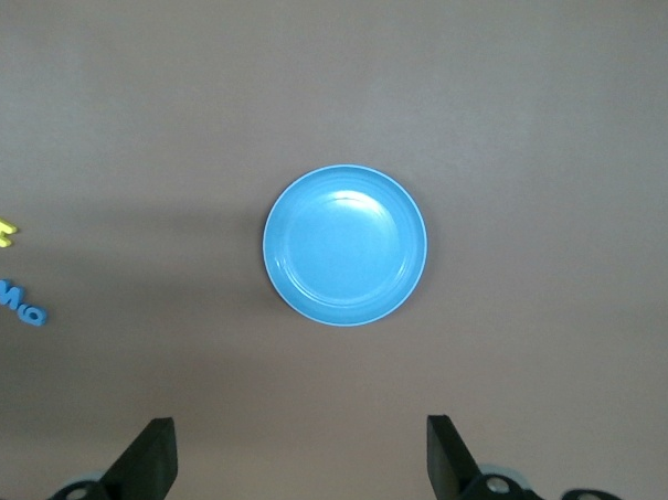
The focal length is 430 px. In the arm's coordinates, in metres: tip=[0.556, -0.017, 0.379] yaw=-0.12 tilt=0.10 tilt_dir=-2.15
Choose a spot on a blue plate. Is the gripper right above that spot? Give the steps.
Blue plate: pixel (346, 245)
Where the gripper would land: (331, 253)
Error right in the image ~ 0.018 m
Error up in the image ~ 0.010 m
Image right, in the arm's axes = (cos(yaw), sin(yaw)) = (cos(-0.12), sin(-0.12)) = (0.993, -0.120)
Image up, in the arm's axes = (-sin(yaw), cos(yaw)) = (0.120, 0.993)
Move = error right * image right + error up * image up = 0.018 * (0.993, -0.120) + 0.010 * (0.120, 0.993) = (0.019, 0.008) m
Target = tip + move = (0.556, -0.017) + (0.019, 0.008) = (0.575, -0.009) m
Length of the move = sqrt(0.019**2 + 0.008**2) = 0.021 m
Lined up (within 0.02 m)? 0.021 >= 0.02, so no
